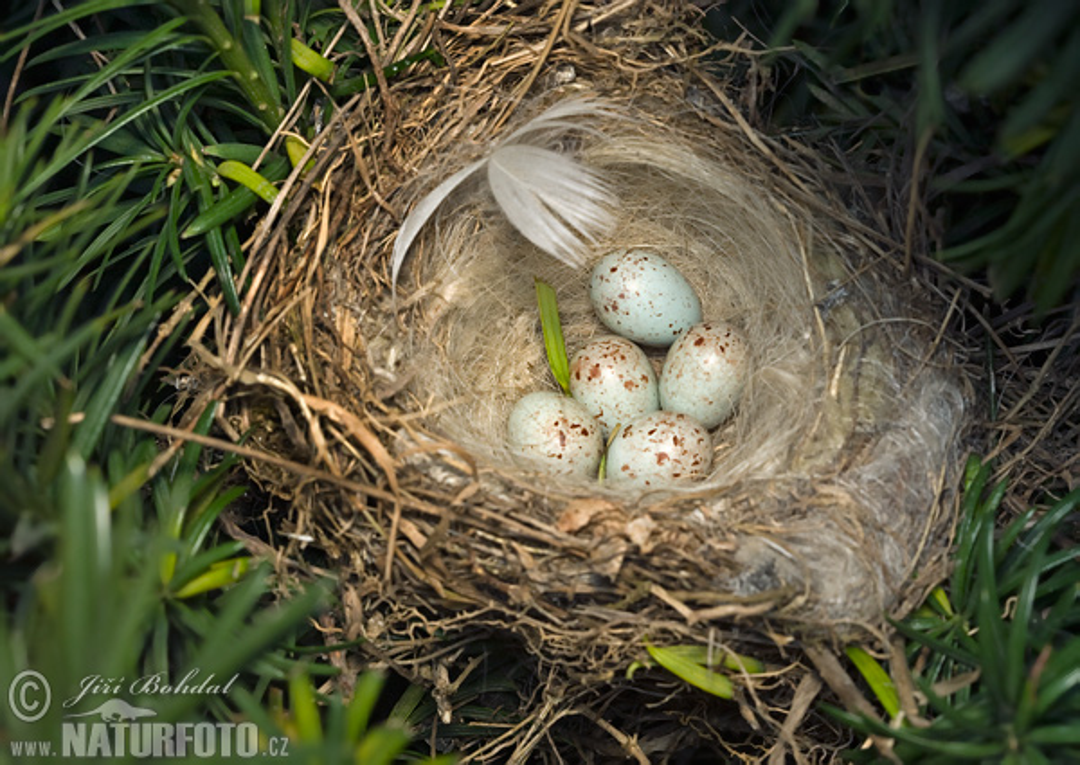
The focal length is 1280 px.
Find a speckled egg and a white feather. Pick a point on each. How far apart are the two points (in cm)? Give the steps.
Speckled egg: at (643, 297), depth ≈ 22.3 cm
White feather: at (533, 189), depth ≈ 21.0 cm
Difference in the image plane ≈ 2.5 cm
Depth difference = 22.3 - 21.0 = 1.3 cm
Straight-line distance = sqrt(difference in the image plane^2 + depth difference^2) = sqrt(2.5^2 + 1.3^2) = 2.8 cm
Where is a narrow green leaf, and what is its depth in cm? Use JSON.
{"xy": [553, 335], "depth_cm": 22.4}
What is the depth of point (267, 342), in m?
0.193
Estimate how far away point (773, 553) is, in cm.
18.2
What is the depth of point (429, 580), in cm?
18.0
